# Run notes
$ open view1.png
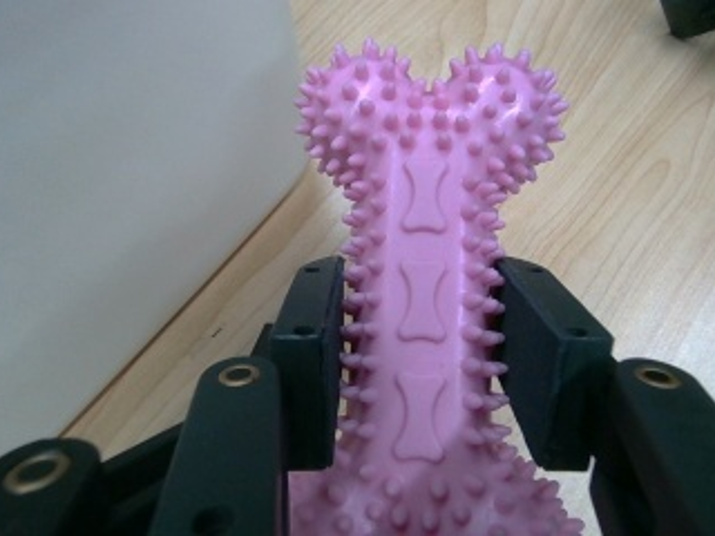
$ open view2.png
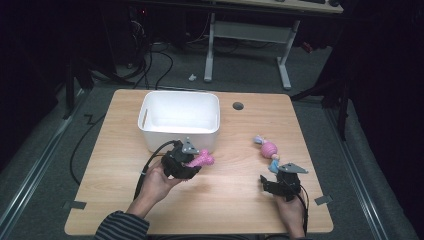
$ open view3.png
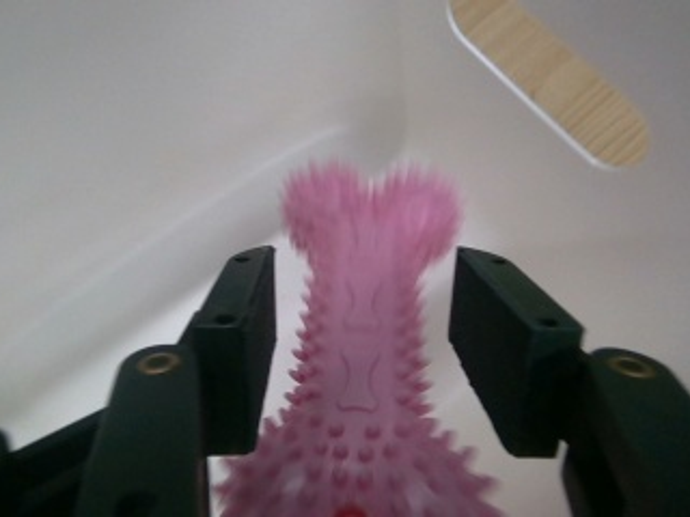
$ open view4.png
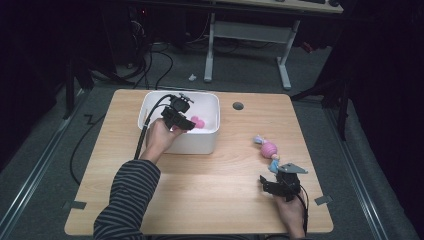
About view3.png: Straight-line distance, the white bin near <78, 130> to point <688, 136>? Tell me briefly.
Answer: ~189 mm
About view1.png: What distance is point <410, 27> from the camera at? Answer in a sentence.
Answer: It's 256 mm away.
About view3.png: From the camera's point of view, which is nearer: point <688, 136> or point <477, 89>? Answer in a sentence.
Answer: Point <688, 136> is closer.
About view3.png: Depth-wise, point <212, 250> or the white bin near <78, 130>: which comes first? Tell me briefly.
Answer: Closer: the white bin near <78, 130>
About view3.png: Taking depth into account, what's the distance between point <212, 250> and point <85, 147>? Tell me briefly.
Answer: Close to 77 mm.
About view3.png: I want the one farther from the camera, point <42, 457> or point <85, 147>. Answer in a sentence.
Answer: My answer is point <85, 147>.
